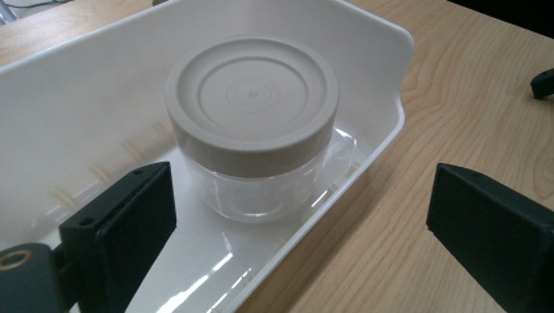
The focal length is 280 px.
Question: Depth check: which is nearer the camera, the spot at column 269, row 189 or the white rectangular plastic tray at pixel column 393, row 78?
Answer: It looks like the spot at column 269, row 189 is nearer.

Question: distance the spot at column 306, row 93 and the white rectangular plastic tray at pixel column 393, row 78
Answer: They're about 7.5 centimetres apart.

Question: In this picture, how far from the camera is the beige screw lid at pixel column 254, row 124?
Answer: It's 12.0 centimetres away.

